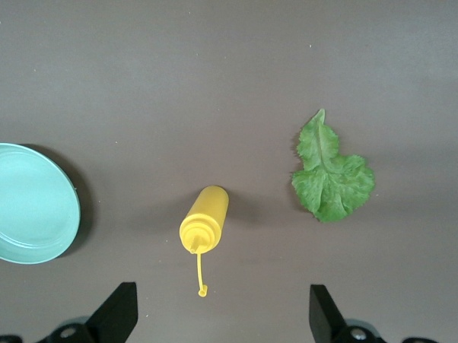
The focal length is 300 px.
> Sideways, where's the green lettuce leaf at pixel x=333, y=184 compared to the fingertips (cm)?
Right: 14.8 cm.
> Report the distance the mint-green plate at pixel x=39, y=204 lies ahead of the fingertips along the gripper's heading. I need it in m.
0.314 m.
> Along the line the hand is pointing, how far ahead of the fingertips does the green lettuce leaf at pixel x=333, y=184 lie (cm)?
29.0 cm.
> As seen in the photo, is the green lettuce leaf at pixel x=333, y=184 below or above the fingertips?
Above.
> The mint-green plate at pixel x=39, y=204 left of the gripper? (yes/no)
Yes.
